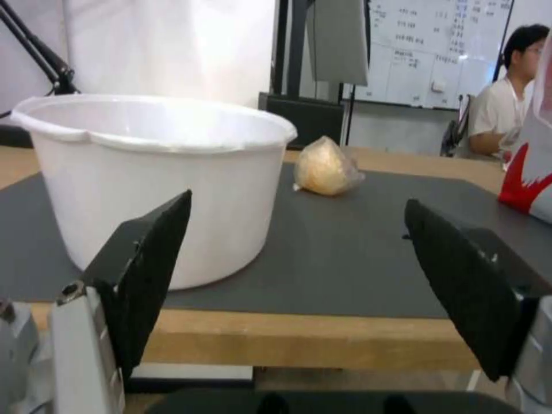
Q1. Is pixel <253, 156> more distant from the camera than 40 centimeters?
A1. No

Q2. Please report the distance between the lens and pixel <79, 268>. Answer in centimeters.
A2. 23.6 centimeters

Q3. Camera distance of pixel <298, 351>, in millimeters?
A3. 211 millimeters

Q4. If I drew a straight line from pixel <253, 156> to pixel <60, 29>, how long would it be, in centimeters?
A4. 78.6 centimeters

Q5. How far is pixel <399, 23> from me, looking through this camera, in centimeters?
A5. 279.7 centimeters

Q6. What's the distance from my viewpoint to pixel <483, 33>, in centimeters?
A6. 288.0 centimeters

